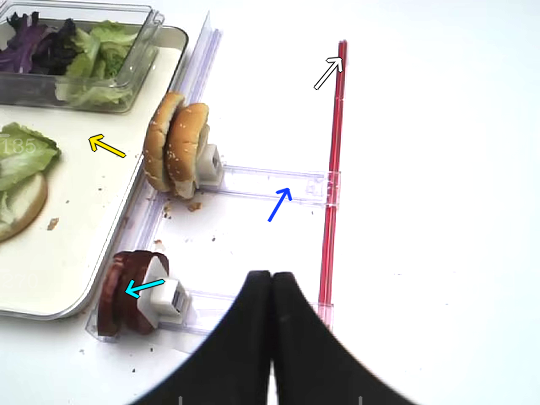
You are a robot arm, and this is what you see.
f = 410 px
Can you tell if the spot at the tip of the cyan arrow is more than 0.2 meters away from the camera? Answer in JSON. {"result": true}
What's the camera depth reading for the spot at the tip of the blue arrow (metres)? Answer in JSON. {"result_m": 0.393}
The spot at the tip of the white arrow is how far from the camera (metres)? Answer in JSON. {"result_m": 0.495}
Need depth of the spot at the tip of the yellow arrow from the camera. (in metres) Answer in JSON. {"result_m": 0.431}
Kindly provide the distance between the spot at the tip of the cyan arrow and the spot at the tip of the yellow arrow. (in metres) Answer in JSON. {"result_m": 0.214}
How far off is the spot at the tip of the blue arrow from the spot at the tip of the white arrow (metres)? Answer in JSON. {"result_m": 0.197}
